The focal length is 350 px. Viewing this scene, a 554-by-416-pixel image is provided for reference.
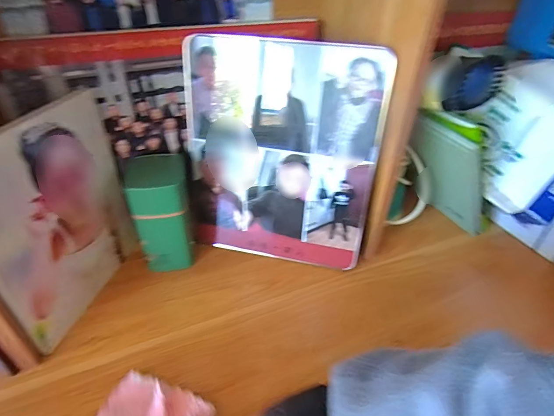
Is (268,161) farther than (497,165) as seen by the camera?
No

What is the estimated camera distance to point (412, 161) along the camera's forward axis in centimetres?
54.7

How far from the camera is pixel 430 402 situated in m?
0.218

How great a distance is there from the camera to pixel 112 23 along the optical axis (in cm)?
40.0

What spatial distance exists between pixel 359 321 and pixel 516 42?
22.42 inches

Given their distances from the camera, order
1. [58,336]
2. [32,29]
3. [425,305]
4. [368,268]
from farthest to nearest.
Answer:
[368,268], [425,305], [58,336], [32,29]

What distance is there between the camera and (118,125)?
0.447 m

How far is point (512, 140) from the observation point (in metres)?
0.510

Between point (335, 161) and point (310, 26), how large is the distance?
0.188 m

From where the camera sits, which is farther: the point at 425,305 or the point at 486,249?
the point at 486,249

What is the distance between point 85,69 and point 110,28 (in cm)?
5.5

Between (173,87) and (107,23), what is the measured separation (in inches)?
3.72

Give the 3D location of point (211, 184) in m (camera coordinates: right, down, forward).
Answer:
(-0.092, -0.033, 0.494)

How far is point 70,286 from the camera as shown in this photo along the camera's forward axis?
414mm

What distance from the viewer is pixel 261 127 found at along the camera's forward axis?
17.55 inches

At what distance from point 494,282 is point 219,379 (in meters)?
0.400

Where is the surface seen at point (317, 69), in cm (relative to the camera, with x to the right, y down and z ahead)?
(4.5, -15.6, 39.7)

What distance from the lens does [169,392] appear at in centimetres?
34.8

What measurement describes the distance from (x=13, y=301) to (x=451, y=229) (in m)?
0.597

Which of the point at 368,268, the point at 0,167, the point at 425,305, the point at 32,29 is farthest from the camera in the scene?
the point at 368,268

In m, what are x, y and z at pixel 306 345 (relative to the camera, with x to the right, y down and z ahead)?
(0.035, 0.164, 0.417)

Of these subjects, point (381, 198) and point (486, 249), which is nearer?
point (381, 198)

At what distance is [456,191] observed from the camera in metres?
0.525
